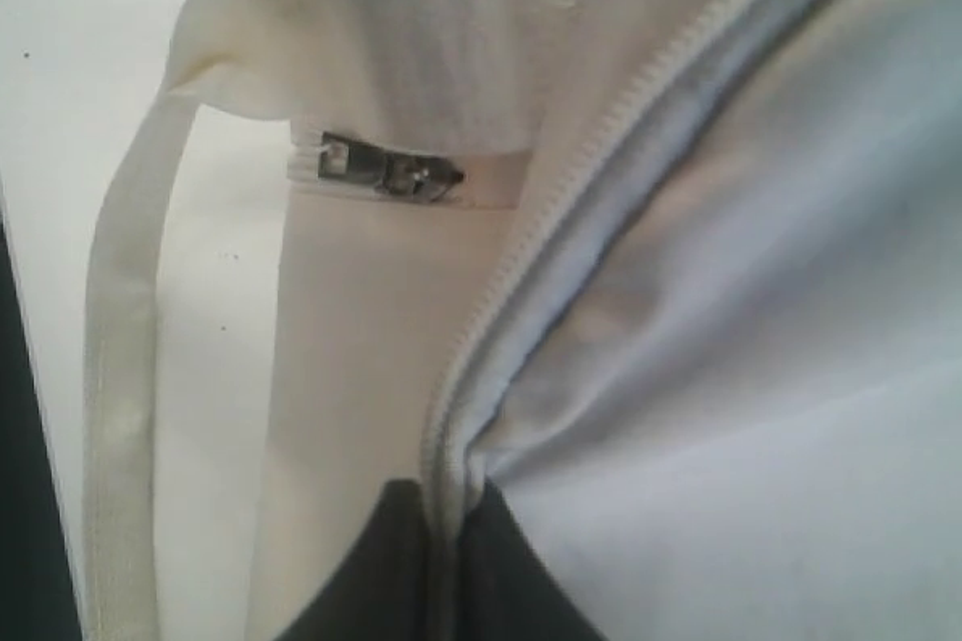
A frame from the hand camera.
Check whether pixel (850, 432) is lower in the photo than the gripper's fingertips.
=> No
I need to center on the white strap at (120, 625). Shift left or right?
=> Left
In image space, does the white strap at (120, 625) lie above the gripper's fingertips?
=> No
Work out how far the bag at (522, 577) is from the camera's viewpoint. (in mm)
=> 90 millimetres
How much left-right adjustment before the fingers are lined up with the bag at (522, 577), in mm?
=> 9 millimetres right
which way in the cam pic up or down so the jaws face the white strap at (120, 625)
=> Down
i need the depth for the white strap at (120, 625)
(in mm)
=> 242 millimetres
